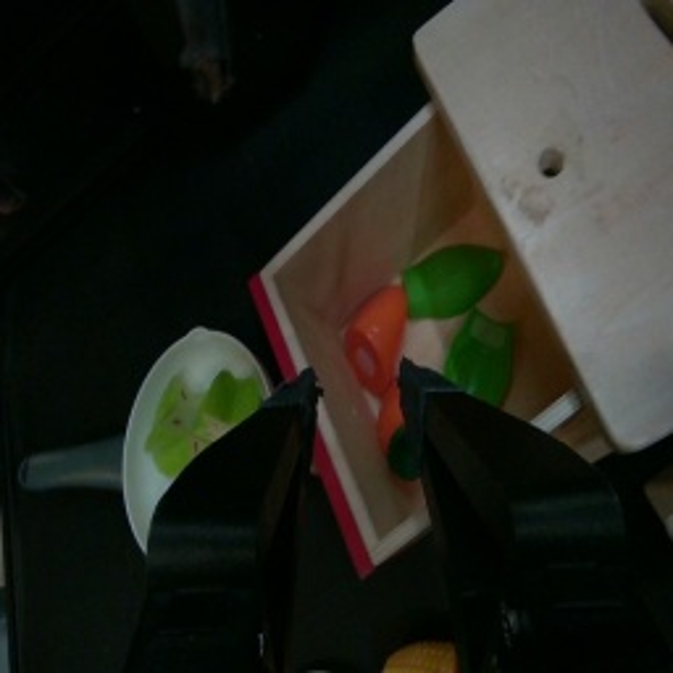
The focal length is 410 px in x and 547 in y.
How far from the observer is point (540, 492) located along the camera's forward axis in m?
0.073

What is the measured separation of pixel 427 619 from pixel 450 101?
0.660ft

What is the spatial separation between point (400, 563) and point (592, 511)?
0.608 ft

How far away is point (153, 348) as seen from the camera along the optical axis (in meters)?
0.329

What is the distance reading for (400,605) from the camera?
234 millimetres

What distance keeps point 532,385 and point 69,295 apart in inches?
15.23

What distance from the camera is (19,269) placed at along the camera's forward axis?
1.329 feet

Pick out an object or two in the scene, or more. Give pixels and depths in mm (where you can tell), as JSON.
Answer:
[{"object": "white bowl", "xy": [195, 411]}, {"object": "red-sided box", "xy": [311, 316]}, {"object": "pale wooden lid", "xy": [566, 185], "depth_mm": 158}, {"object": "corn husk", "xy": [461, 277]}]

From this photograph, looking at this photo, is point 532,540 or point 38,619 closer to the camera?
point 532,540

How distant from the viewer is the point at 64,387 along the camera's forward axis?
35.0 cm

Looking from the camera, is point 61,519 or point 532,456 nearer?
point 532,456

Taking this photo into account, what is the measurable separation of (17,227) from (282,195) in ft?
0.924

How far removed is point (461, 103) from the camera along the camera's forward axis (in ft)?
0.586

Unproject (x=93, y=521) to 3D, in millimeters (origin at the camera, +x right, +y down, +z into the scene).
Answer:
(-187, 107, 312)

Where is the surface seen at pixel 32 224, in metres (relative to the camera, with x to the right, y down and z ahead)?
(-0.298, -0.080, 0.398)

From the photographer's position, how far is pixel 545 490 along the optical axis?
7.3 centimetres

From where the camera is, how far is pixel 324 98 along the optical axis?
337mm
